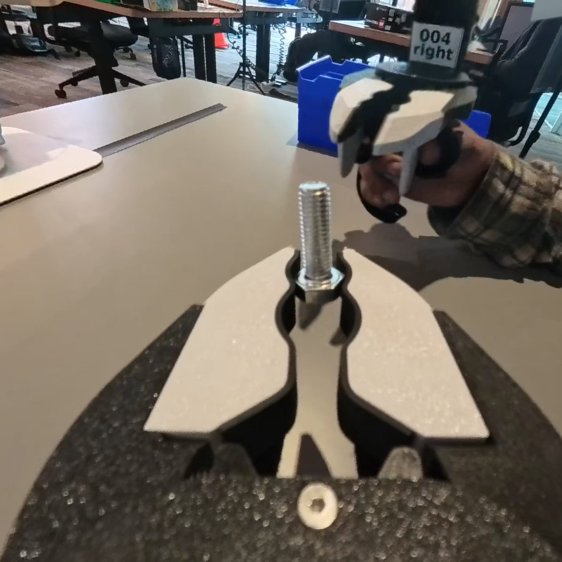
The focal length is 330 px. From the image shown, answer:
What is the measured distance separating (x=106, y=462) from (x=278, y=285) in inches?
2.34

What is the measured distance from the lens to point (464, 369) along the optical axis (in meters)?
0.07

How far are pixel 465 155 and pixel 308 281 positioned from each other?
0.802ft

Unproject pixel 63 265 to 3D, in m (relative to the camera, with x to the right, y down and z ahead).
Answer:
(-0.165, -0.013, 0.282)

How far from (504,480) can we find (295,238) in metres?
0.29

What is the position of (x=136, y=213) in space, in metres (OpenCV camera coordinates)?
(-0.137, -0.067, 0.346)

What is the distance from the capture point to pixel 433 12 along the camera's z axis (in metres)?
0.23

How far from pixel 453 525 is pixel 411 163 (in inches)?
8.24

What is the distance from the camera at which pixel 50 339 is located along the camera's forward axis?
0.754ft

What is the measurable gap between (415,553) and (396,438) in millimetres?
22

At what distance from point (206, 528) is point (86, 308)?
236 millimetres

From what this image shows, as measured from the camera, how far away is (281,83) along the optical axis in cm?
391.3

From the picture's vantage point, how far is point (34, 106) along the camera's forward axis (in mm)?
2553

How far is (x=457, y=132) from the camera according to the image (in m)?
0.25

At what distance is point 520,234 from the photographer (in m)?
0.30

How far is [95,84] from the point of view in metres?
3.14

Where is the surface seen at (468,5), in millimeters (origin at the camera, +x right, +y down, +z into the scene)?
(134, -195, 217)

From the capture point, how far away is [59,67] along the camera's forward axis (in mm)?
3371
